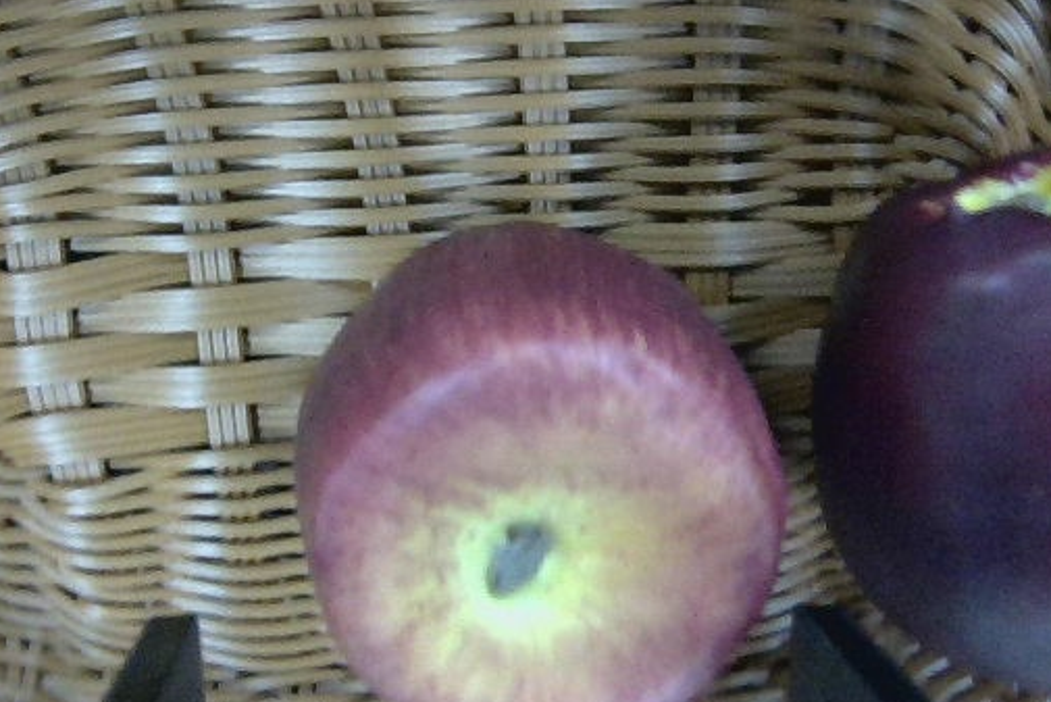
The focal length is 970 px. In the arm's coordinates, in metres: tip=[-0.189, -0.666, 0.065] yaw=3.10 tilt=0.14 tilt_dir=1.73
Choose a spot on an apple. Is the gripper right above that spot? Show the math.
Apple: pixel (542, 475)
Going straight down, the gripper lands at: (489, 632)
Error right in the image ~ 0.005 m
Error up in the image ~ 0.038 m
Image right, in the arm's axes = (cos(yaw), sin(yaw)) = (cos(3.10), sin(3.10)) = (-0.999, 0.042)
Image up, in the arm's axes = (-sin(yaw), cos(yaw)) = (-0.042, -0.999)
Move = error right * image right + error up * image up = 0.005 * (-0.999, 0.042) + 0.038 * (-0.042, -0.999) = (-0.007, -0.038) m
New position = tip + move = (-0.189, -0.666) + (-0.007, -0.038) = (-0.196, -0.704) m
Distance to move = sqrt((-0.007)**2 + (-0.038)**2) = 0.039 m
Lined up (within 0.02 m)? 0.039 >= 0.02, so no
